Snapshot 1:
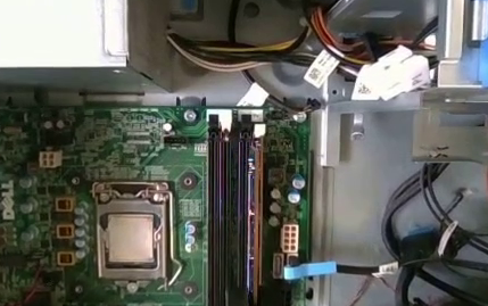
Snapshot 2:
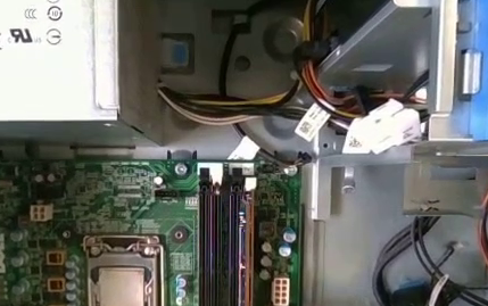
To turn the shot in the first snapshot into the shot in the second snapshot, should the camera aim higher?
yes
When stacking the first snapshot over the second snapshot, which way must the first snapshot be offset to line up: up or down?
down
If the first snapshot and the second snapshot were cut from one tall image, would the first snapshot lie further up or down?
down
